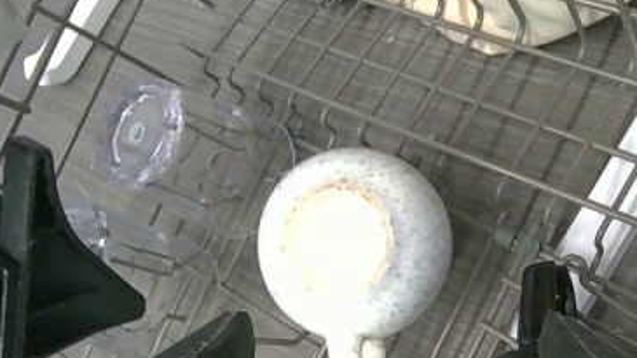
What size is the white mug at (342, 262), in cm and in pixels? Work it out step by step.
Real size ≈ 9.3 cm
Opposite edges: (303, 328), (404, 160)
Size in the image = √((404 - 303)² + (328 - 160)²) = 196 px
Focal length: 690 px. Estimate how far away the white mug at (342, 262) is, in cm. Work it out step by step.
Depth = focal length · real size / size in the image = 690 · 9.3 / 196 = 32.7 cm
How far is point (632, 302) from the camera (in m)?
0.371
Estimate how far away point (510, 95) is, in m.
0.426
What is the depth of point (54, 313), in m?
0.317
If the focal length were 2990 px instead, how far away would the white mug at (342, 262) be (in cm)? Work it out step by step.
Depth = focal length · real size / size in the image = 2990 · 9.3 / 196 = 141.9 cm
